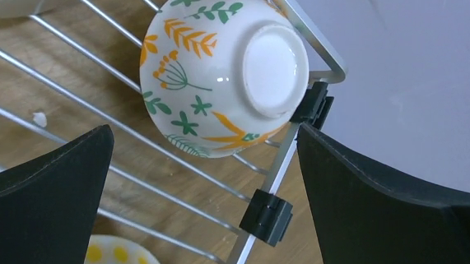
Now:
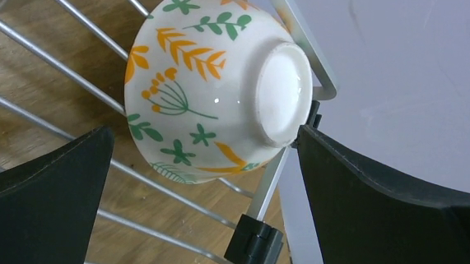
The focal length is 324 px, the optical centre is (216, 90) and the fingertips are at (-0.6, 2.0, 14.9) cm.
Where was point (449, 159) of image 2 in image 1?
out of view
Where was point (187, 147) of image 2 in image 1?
[190, 118]
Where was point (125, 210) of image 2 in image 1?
[154, 183]
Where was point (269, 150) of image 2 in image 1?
[265, 121]
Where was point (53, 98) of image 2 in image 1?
[90, 84]
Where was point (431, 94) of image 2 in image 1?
[459, 75]
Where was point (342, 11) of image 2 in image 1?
[362, 0]
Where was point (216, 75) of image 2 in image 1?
[208, 53]
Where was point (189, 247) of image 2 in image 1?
[210, 218]
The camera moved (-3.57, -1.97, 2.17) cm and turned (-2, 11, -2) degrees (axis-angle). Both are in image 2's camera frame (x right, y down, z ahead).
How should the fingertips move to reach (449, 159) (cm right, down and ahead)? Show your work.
Match in image 1: out of view, so can't triangulate
Depth by eye ≈ 28.0 cm
Right of the camera ≈ 20.4 cm
Down from the camera ≈ 6.1 cm
Offset = (right, down, depth) − fingertips = (20.4, 6.1, 28.0) − (-0.6, 2.0, 14.9) = (21.0, 4.1, 13.1) cm
Between the fingers? no
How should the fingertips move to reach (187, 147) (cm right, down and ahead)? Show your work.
Match in image 1: (190, 118)
Lens distortion: small
Without the rotation = (190, 118) rotated by (2, -11, 2) degrees = (125, 105)
Disparity in x = 125 − 187 = -62 px
Pixels from centre = 125 − 216 = -91 px
Depth = (focal length × move right − pixels from centre × move ahead) / disparity = (324 × (-3.57) − (-91) × 2.17) / (-62) = (-1156.68 − (-197.47)) / (-62) = -959.21 / (-62) = 15.5 cm
Right of the camera = (x − centre x) × depth / focal length = (187 − 216) × 15.5 / 324 = -1.4 cm
Down from the camera = (y − centre y) × depth / focal length = (147 − 90) × 15.5 / 324 = 2.7 cm
Offset = (right, down, depth) − fingertips = (-1.4, 2.7, 15.5) − (-0.6, 2.0, 14.9) = (-0.8, 0.7, 0.6) cm
Between the fingers? yes
